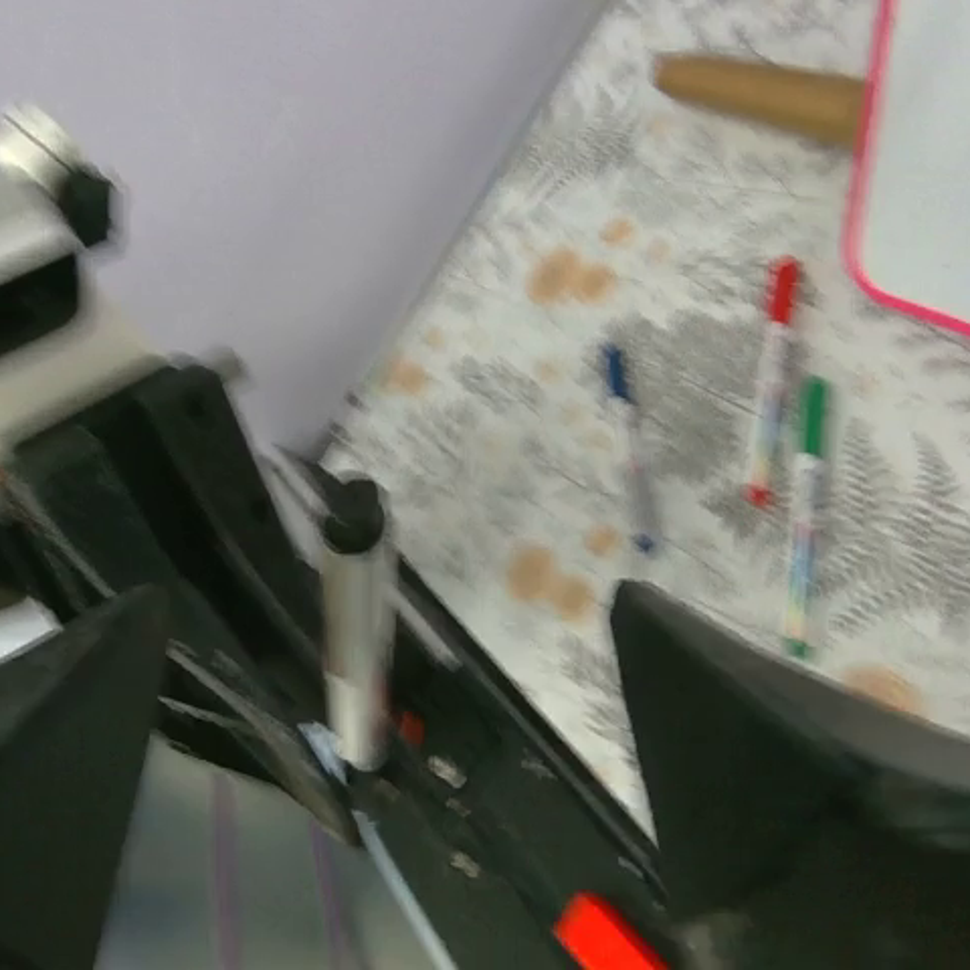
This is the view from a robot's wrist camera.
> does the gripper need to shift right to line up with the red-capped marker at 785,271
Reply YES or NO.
YES
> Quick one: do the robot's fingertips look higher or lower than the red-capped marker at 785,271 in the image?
In the image, the robot's fingertips appear lower than the red-capped marker at 785,271.
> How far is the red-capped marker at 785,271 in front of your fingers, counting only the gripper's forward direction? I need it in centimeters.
About 31.5 cm, forward only.
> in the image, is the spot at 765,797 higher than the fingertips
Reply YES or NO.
NO.
